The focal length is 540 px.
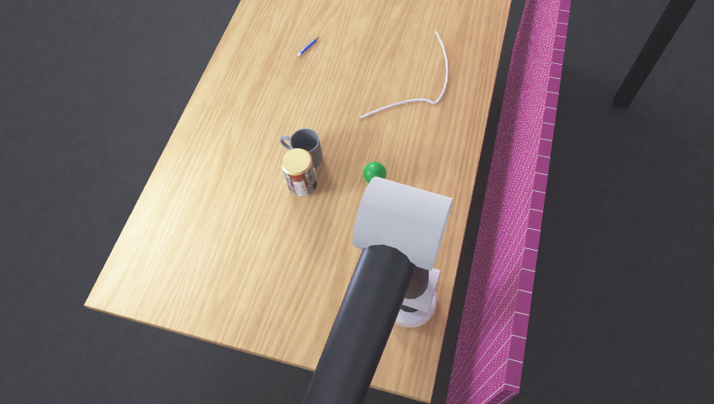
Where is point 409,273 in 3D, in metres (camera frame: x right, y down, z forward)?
(0.060, 0.083, 0.615)

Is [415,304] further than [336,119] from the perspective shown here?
No

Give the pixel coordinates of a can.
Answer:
(299, 172)

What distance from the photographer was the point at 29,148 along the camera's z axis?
239.0 cm

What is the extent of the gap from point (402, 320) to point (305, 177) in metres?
0.39

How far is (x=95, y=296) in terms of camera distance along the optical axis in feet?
4.02

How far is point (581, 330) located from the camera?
188.8cm

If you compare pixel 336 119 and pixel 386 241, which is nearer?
pixel 386 241

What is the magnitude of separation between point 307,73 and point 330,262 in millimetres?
568

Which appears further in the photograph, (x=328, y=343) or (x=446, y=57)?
(x=446, y=57)

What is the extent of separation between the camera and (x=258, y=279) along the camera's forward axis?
1.22 metres

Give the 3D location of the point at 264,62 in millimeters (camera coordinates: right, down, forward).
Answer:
(-262, -397, 1525)

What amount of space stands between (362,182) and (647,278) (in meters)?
1.27

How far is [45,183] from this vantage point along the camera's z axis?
230.0 centimetres

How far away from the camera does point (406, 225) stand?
59.1 cm

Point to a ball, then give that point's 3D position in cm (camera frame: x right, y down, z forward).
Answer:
(374,171), at (4.1, -7.3, 127.5)

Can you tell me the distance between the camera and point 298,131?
1316 millimetres

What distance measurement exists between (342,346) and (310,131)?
791 mm

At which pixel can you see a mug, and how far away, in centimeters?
[305, 142], 136.4 centimeters

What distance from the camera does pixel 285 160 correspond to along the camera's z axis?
4.060ft
